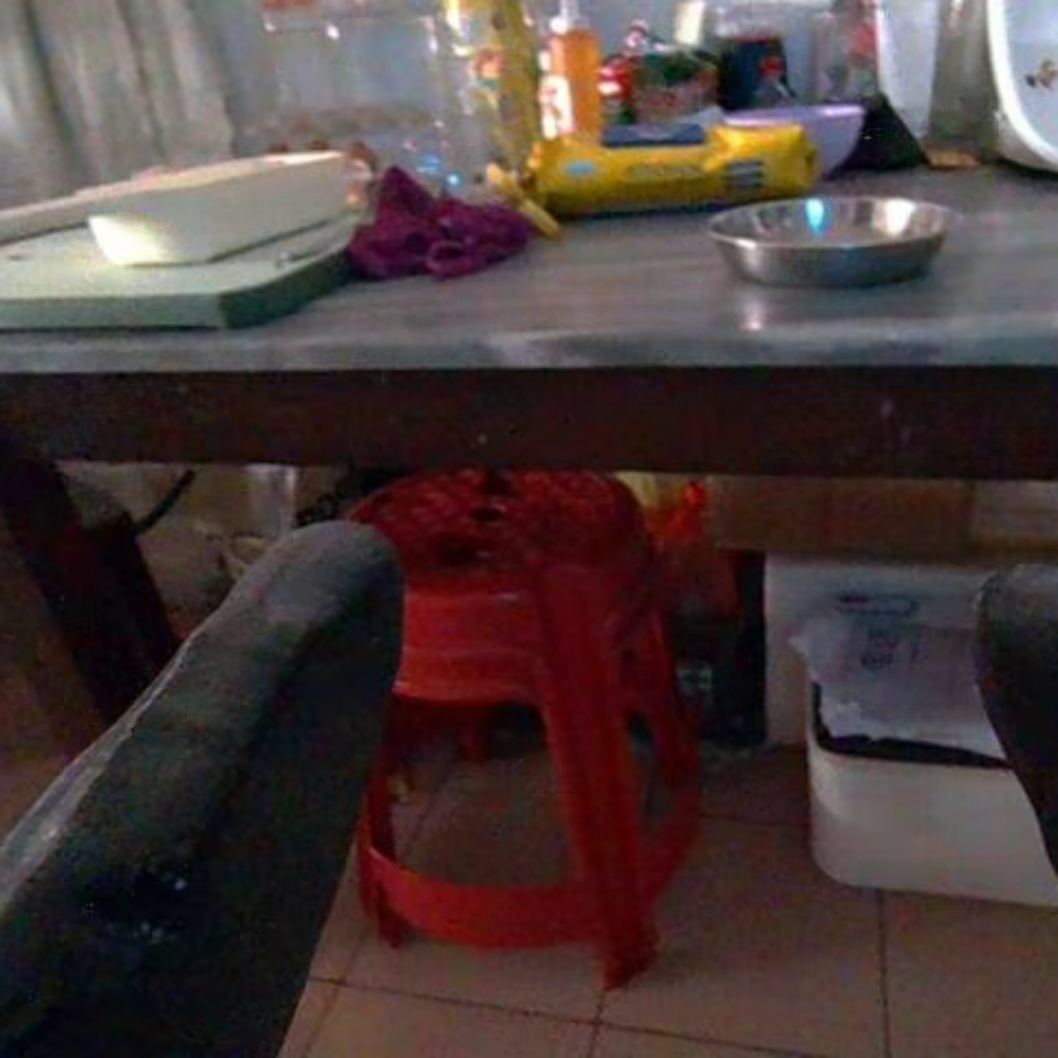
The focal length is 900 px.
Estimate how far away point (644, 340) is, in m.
0.466
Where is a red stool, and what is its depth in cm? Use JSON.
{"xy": [532, 605], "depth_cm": 73.6}
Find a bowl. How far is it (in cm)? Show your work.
Pixel: (772, 247)
Opposite edges: (715, 241), (942, 241)
Size in the image = 942 - 715 = 227 px
Physical size ~ 12.9 cm
Distance = focal length * physical size / size in the image = 900 * 12.9 / 227 = 51.1 cm
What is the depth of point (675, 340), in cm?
46.2
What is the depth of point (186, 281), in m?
0.569
